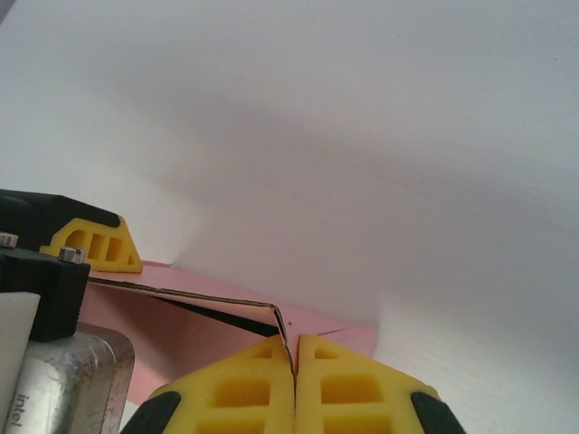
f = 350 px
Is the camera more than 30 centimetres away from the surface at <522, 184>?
nope

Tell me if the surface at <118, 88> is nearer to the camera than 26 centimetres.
nope

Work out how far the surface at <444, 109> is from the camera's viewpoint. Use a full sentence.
Along the camera's viewing axis, the surface at <444, 109> is 21.2 centimetres out.

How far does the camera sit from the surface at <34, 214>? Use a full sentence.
From the lens, the surface at <34, 214> is about 12.0 centimetres away.

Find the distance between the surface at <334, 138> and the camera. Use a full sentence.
The surface at <334, 138> is at a depth of 23.5 centimetres.

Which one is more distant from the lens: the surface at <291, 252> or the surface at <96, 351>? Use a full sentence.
Comparing how far the surface at <291, 252> and the surface at <96, 351> are from the camera, the farther is the surface at <291, 252>.

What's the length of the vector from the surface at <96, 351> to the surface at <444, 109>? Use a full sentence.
The surface at <96, 351> and the surface at <444, 109> are 21.4 centimetres apart.

